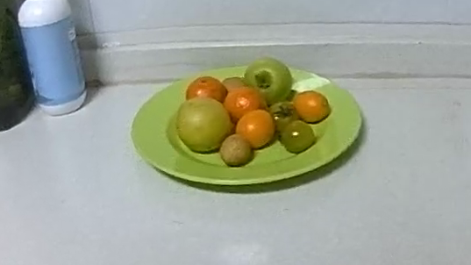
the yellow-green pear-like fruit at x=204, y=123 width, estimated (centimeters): 5
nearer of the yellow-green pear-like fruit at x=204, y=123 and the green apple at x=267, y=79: yellow-green pear-like fruit
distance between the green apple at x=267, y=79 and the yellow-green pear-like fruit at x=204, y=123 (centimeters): 10
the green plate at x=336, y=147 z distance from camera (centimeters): 48
